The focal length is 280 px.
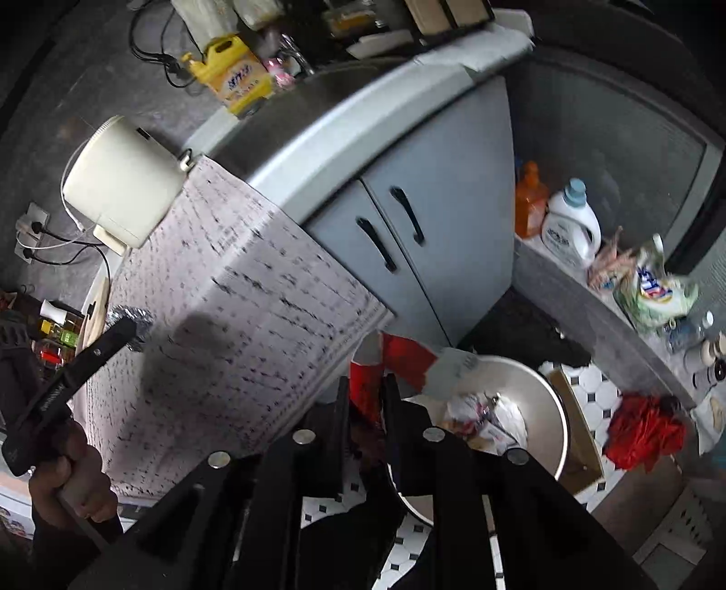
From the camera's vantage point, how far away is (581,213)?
44.3 centimetres

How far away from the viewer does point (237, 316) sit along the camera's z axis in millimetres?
289

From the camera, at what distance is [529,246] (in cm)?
66.7

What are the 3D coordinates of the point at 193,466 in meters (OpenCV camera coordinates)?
(-0.314, 0.288, 0.389)

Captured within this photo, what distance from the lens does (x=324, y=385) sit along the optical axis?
484mm

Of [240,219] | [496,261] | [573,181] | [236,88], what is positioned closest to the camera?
[240,219]

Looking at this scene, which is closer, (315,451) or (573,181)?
(315,451)

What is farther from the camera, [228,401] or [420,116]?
[228,401]

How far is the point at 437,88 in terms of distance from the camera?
0.800 feet

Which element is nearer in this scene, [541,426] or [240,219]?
[240,219]

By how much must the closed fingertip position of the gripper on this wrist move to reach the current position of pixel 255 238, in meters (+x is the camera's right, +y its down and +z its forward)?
(-0.105, -0.106, 0.120)

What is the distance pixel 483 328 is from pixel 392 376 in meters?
0.928

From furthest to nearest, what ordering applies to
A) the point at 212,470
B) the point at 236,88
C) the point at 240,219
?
the point at 236,88 → the point at 240,219 → the point at 212,470

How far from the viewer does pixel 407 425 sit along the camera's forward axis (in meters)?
0.084

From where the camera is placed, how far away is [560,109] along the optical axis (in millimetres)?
348

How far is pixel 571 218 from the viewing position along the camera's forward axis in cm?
46.9

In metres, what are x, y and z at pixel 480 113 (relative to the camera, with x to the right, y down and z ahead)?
(0.179, -0.300, 0.319)

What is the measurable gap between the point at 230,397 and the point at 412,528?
90.7 centimetres

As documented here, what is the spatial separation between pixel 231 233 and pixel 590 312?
87.0 centimetres

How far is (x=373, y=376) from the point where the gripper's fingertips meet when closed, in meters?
0.018

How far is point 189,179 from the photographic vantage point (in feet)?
1.427

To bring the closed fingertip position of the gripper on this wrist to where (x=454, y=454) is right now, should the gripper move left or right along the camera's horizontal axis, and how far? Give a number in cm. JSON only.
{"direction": "right", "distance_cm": 2.4}

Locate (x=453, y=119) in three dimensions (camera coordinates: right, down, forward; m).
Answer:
(0.125, -0.263, 0.303)

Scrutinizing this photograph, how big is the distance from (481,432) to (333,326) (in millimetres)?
334

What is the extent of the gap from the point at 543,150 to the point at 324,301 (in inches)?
24.28

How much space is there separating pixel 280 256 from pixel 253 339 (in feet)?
0.366

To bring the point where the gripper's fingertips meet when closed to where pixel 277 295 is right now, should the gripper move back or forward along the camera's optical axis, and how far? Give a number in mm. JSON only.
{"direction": "forward", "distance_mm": 177}
